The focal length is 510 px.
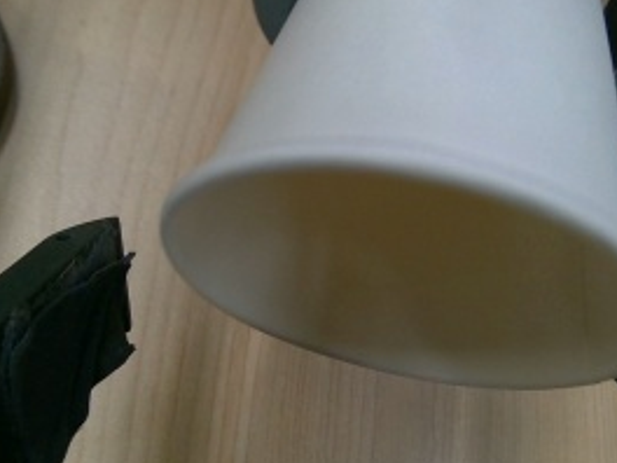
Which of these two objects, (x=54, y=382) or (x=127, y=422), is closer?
(x=54, y=382)

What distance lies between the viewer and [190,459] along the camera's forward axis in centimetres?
15.0

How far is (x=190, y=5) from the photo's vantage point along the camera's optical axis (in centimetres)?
19.4

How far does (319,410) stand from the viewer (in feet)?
0.534

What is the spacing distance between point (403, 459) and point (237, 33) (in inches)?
6.45

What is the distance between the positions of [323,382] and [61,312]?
0.108 m

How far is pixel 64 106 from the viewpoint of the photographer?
17.2cm

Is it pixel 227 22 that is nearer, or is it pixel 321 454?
pixel 321 454

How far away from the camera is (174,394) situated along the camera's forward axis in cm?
15.4

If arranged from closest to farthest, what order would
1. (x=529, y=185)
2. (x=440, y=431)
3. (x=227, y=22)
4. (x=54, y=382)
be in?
1. (x=529, y=185)
2. (x=54, y=382)
3. (x=440, y=431)
4. (x=227, y=22)

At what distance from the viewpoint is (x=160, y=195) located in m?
0.171

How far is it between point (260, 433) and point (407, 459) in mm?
49

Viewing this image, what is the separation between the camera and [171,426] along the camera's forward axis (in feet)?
0.498

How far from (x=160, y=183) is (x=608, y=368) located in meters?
0.141

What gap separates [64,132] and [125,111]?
0.021 m

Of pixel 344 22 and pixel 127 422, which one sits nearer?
pixel 344 22

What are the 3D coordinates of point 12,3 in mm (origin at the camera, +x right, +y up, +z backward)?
(-105, 81, -178)

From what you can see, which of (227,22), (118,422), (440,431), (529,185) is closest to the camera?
(529,185)

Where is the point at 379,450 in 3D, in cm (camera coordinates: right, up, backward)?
(2.3, -7.1, -16.4)

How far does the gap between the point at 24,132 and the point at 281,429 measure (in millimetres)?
128

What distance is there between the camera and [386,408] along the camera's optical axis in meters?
0.168

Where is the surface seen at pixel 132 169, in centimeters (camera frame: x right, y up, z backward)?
(-6.0, 2.1, -17.1)

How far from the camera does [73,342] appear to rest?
76mm
